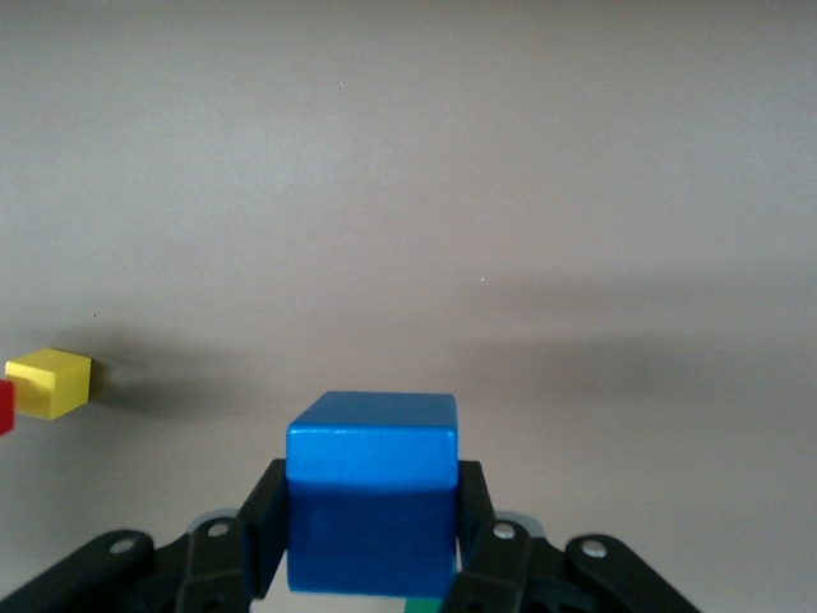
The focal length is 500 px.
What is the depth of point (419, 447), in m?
0.137
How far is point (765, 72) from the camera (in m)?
0.402
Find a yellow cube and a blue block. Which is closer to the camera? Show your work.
Yellow cube: pixel (50, 383), depth ≈ 45.6 cm
Blue block: pixel (372, 505), depth ≈ 13.8 cm
Compare the depths: 13.8 < 45.6
Closer: blue block
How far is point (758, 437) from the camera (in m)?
0.461
